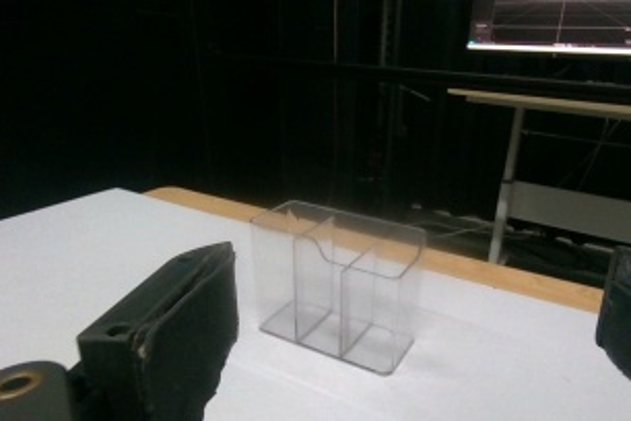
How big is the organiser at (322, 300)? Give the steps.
Real size ≈ 13.0 cm
Opposite edges: (256, 267), (415, 304)
Size in pixels = √((415 - 256)² + (304 - 267)²) = 163 px
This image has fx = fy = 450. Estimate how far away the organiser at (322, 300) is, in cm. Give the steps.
Depth = focal length · real size / size in pixels = 450 · 13.0 / 163 = 35.9 cm
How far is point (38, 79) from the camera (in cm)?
113.4
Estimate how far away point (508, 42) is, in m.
1.51
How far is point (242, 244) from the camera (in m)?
0.55
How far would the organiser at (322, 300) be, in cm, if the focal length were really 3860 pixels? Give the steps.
Depth = focal length · real size / size in pixels = 3860 · 13.0 / 163 = 307.9 cm
